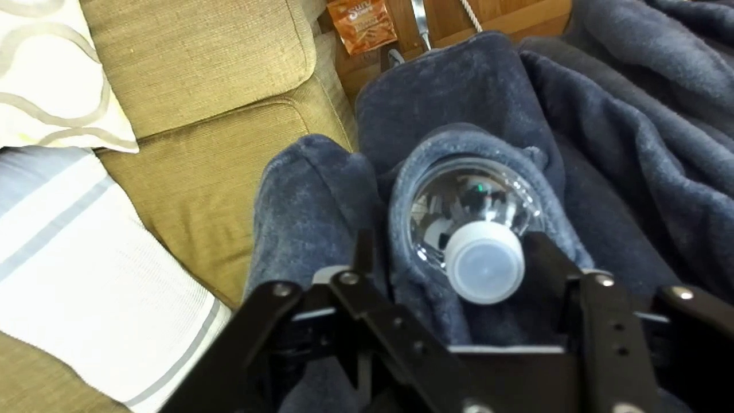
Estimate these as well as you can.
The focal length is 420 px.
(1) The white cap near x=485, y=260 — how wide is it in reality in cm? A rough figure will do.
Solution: Roughly 3 centimetres
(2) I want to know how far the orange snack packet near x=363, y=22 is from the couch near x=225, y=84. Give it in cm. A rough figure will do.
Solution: Roughly 50 centimetres
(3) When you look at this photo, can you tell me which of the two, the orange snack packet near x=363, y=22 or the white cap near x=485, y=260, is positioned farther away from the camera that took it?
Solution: The orange snack packet
